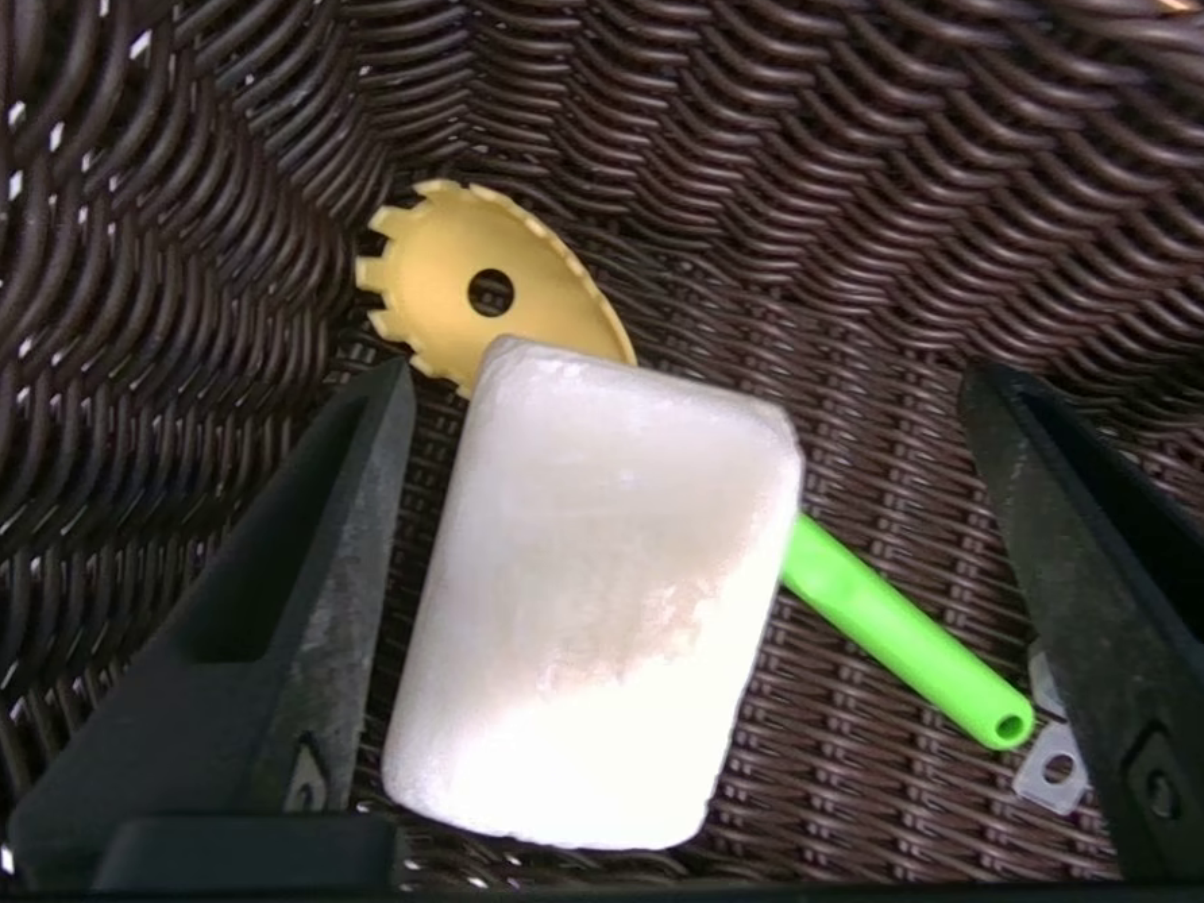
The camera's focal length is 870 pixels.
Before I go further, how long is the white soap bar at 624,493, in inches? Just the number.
3.3

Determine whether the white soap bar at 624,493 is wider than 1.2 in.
yep

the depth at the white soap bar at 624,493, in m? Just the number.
0.153

